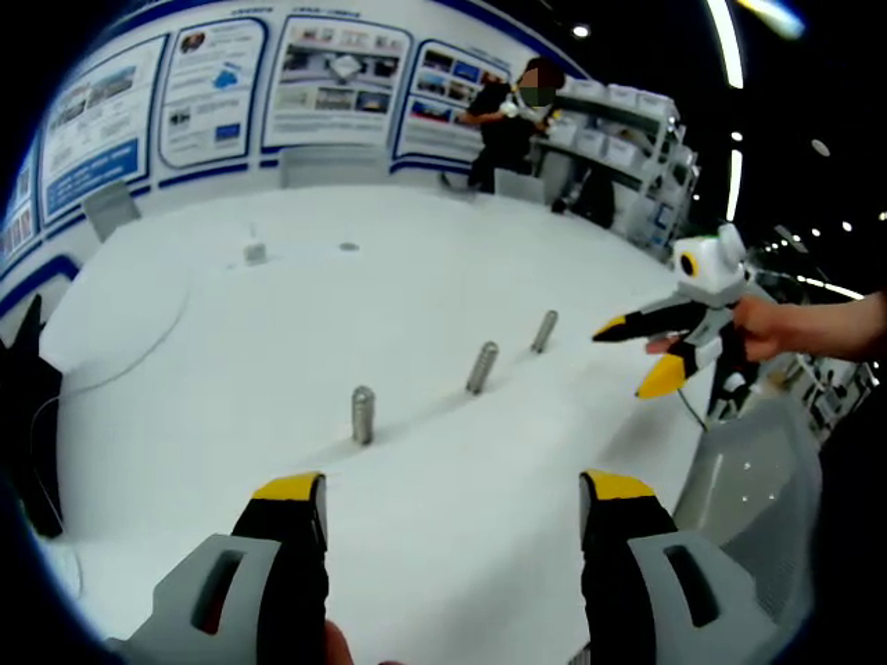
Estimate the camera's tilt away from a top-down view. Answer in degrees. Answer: 54
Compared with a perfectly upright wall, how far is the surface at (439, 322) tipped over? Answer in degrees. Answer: 90
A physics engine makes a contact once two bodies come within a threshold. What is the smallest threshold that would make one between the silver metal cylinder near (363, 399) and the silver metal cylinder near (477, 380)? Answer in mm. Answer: 105
